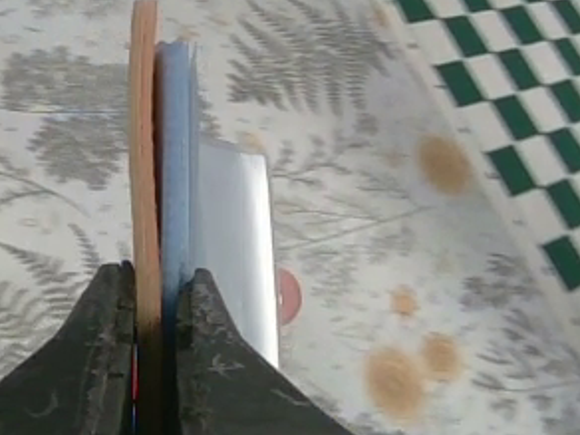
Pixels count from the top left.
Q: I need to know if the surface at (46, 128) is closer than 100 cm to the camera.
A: Yep
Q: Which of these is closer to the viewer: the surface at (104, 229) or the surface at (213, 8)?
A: the surface at (104, 229)
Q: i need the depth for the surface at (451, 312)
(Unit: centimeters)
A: 54.7 cm or so.
